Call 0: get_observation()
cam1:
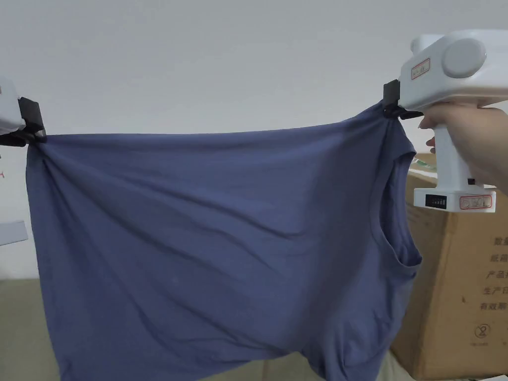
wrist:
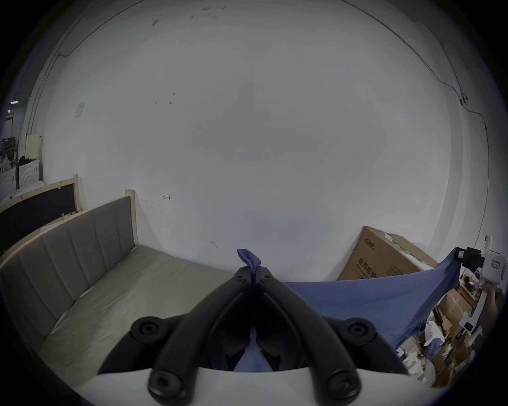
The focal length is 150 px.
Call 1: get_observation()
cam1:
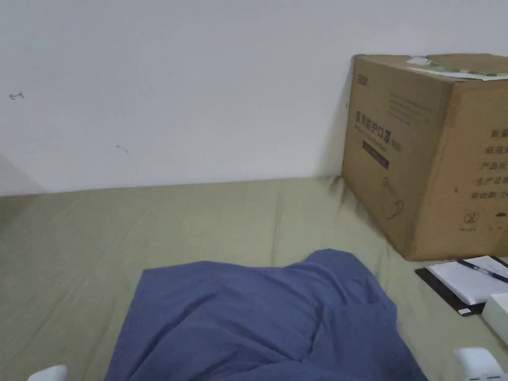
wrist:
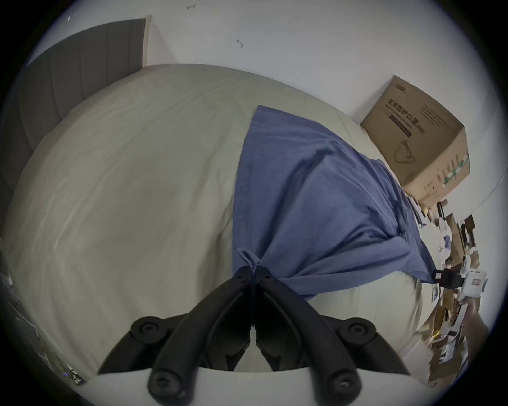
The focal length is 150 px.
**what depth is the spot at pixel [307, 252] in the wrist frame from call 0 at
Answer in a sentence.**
It's about 34.1 in away.

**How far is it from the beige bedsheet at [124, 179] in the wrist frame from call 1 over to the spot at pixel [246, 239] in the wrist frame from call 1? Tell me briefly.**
Roughly 7.0 in in a straight line.

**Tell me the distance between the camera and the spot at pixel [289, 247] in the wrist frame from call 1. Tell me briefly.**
About 6.4 in from the camera.

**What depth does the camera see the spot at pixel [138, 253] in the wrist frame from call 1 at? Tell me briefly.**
Estimated at 4.6 in.

